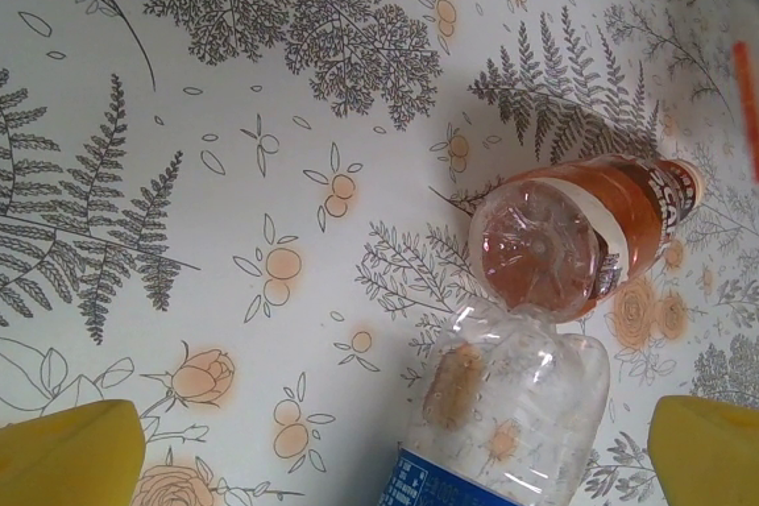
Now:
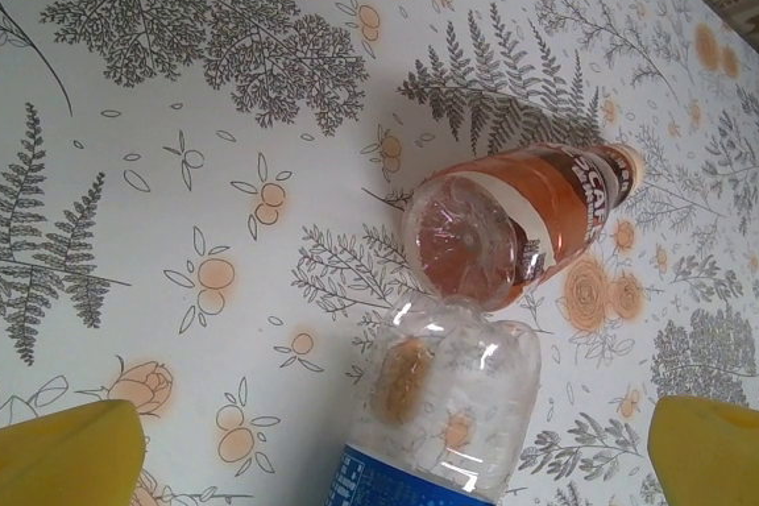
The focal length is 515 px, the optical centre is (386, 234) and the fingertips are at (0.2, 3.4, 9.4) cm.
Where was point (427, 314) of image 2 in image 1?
[489, 321]
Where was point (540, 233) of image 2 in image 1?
[621, 247]
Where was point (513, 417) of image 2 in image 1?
[579, 434]
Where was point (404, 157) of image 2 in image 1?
[470, 158]
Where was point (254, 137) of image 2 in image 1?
[329, 126]
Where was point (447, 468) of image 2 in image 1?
[514, 482]
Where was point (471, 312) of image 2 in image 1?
[539, 323]
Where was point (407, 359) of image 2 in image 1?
[461, 364]
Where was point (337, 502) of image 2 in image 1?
out of view
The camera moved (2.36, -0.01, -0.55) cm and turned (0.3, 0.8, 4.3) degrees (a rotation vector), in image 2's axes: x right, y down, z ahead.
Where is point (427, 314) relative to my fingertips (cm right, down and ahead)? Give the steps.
Match in image 1: (489, 321)
Lens distortion: small
Without the rotation = (489, 321) rotated by (-0.3, -0.8, -4.3) degrees = (488, 316)
Disparity in x = 488 − 427 = 61 px
Pixels from centre = 488 − 386 = 102 px
Depth = (focal length × move right − pixels from centre × move ahead) / disparity = (515 × 2.36 − 102 × (-0.55)) / 61 = (1215.4 − (-56.1)) / 61 = 1271.5 / 61 = 20.8 cm
Right of the camera = (x − centre x) × depth / focal length = (427 − 386) × 20.8 / 515 = 1.7 cm
Down from the camera = (y − centre y) × depth / focal length = (314 − 234) × 20.8 / 515 = 3.2 cm
From the fingertips = (right, down, depth) − fingertips = (1.7, 3.2, 20.8) − (0.2, 3.4, 9.4) = (1.5, -0.2, 11.4) cm
Between the fingers? no
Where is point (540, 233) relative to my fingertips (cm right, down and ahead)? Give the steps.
Match in image 1: (621, 247)
Lens distortion: small
Without the rotation = (621, 247) rotated by (-0.3, -0.8, -4.3) degrees = (613, 232)
Disparity in x = 613 − 540 = 73 px
Pixels from centre = 613 − 386 = 227 px
Depth = (focal length × move right − pixels from centre × move ahead) / disparity = (515 × 2.36 − 227 × (-0.55)) / 73 = (1215.4 − (-124.85)) / 73 = 1340.25 / 73 = 18.4 cm
Right of the camera = (x − centre x) × depth / focal length = (540 − 386) × 18.4 / 515 = 5.5 cm
Down from the camera = (y − centre y) × depth / focal length = (233 − 234) × 18.4 / 515 = 0.0 cm
From the fingertips = (right, down, depth) − fingertips = (5.5, 0.0, 18.4) − (0.2, 3.4, 9.4) = (5.3, -3.4, 9.0) cm
Between the fingers? no
